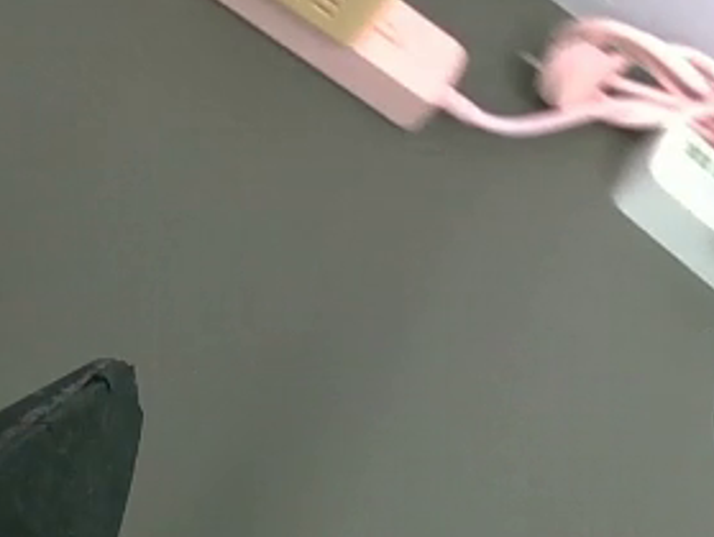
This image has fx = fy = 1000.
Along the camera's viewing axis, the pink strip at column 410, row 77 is 442 mm out.
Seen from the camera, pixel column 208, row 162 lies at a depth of 411 mm.
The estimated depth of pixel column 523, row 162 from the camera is 487 mm.
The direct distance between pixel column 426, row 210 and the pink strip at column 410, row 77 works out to 59 mm.
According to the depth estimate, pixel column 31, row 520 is 113 mm from the camera.
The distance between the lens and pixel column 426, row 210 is 448 mm.
